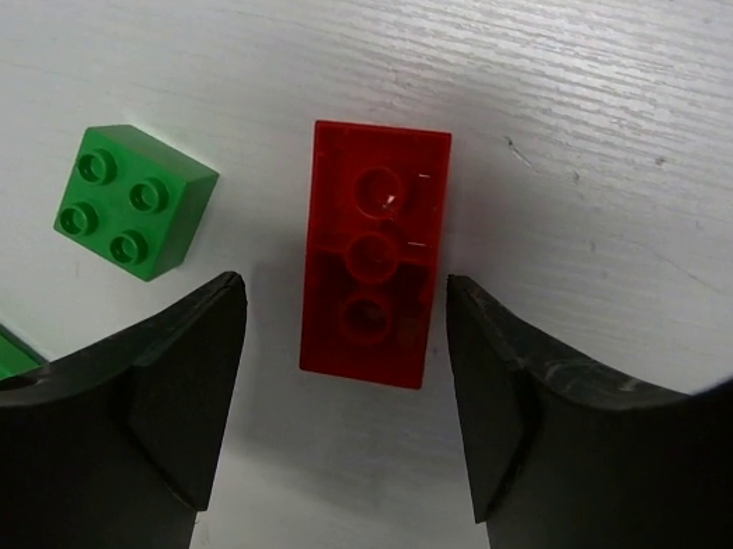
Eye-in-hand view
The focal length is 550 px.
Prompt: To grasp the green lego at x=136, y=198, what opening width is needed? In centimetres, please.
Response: About 3.6 cm.

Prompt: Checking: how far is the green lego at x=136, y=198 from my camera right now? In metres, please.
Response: 0.145 m, roughly.

